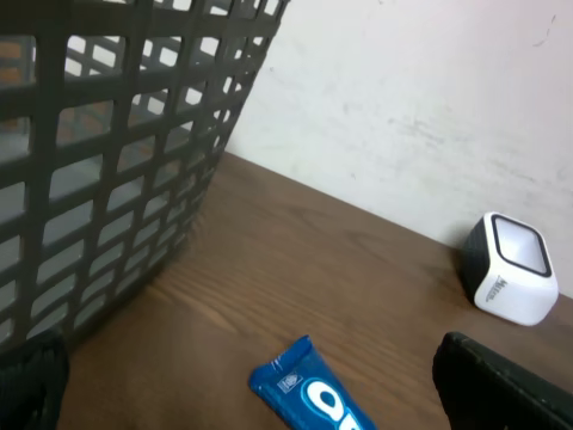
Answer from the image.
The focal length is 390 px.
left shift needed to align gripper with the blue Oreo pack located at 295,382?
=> no
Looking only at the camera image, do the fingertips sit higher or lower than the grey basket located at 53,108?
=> In the camera image, the fingertips appear lower than the grey basket located at 53,108.
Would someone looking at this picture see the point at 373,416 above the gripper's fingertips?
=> No.
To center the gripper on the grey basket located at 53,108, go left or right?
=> Left, no doubt.
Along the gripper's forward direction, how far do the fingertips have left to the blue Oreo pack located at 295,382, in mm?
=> Something like 124 millimeters.
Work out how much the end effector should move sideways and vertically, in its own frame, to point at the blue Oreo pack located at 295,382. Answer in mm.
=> Move the gripper 34 millimeters to the right and 155 millimeters down.
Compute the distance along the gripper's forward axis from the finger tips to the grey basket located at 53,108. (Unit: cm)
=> 4.9 centimeters more.
